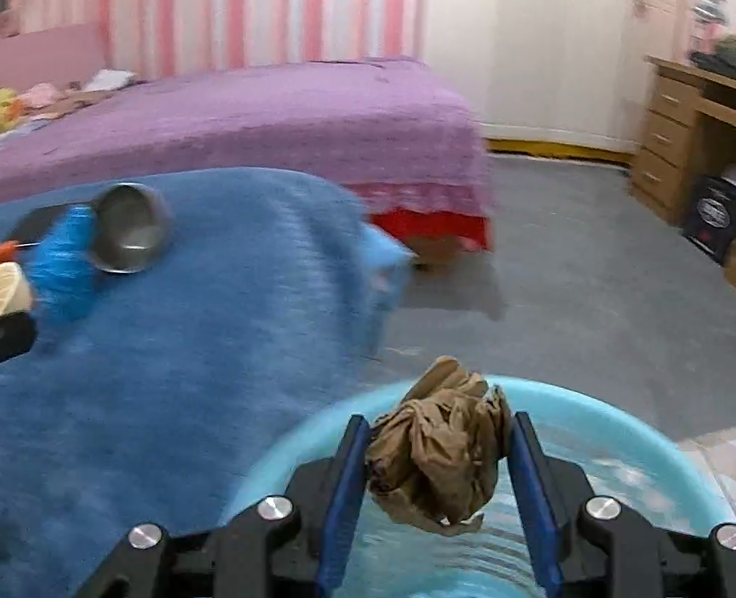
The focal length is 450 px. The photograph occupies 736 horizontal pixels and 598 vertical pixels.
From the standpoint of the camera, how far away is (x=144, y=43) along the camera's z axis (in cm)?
249.6

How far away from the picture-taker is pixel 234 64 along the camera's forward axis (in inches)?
104.16

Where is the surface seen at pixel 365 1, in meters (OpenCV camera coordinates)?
(-0.087, -1.921, 2.431)

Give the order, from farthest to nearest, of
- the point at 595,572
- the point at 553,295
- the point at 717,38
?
1. the point at 717,38
2. the point at 553,295
3. the point at 595,572

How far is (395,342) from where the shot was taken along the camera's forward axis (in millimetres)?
1055

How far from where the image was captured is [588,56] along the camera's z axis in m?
2.04

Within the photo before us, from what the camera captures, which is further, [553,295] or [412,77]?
[412,77]

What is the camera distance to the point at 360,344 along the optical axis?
0.45 m

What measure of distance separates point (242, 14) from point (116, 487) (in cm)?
309.1

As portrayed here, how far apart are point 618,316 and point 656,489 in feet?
3.51

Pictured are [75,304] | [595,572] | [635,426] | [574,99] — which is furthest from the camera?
[574,99]

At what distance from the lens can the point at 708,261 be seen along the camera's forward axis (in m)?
1.39

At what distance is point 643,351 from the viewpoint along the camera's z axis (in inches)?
39.00

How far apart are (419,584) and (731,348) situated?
118.0cm

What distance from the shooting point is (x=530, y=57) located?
2.07 m

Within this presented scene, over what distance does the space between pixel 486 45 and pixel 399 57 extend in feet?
1.99

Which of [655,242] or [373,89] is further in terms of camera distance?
[655,242]

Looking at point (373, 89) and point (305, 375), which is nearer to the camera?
point (305, 375)

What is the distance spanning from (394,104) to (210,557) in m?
1.10

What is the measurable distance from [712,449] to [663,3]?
257.2 centimetres

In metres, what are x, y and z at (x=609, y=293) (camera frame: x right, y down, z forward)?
(0.731, -0.019, 1.217)

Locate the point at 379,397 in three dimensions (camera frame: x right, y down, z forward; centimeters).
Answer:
(0.6, 5.4, 24.1)

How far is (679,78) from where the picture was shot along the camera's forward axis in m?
1.42
